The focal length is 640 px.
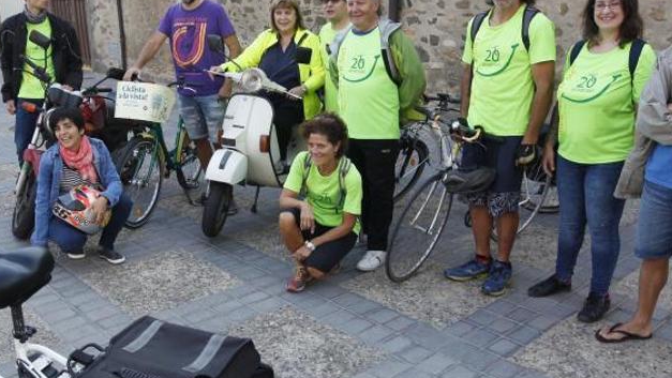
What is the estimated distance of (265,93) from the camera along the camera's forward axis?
464 cm

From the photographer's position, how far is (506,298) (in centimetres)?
382

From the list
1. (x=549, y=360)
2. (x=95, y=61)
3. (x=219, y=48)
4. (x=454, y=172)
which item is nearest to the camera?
(x=549, y=360)

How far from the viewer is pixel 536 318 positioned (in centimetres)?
356

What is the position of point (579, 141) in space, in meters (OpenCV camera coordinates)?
(1.22, -0.24, 3.23)

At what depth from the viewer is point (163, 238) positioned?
4.80 meters

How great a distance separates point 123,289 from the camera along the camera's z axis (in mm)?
3946

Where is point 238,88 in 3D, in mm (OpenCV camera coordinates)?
(-742, -767, 4844)

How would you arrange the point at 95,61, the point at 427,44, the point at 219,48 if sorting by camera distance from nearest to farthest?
the point at 219,48
the point at 427,44
the point at 95,61

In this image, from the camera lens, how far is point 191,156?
18.6 feet

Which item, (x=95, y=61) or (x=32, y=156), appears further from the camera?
(x=95, y=61)

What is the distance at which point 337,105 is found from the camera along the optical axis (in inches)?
174

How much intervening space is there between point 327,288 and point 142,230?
70.1 inches

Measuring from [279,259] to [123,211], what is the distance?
110cm

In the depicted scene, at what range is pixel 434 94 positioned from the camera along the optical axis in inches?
300

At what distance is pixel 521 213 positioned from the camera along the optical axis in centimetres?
504

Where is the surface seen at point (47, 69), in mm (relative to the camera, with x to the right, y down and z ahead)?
(-2282, -950, 5006)

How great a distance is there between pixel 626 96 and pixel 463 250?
178 cm

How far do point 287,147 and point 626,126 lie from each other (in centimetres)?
251

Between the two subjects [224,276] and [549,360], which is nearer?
[549,360]

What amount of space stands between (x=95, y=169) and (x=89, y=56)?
1150 cm

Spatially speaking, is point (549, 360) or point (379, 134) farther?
point (379, 134)

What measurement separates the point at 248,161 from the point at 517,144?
194cm
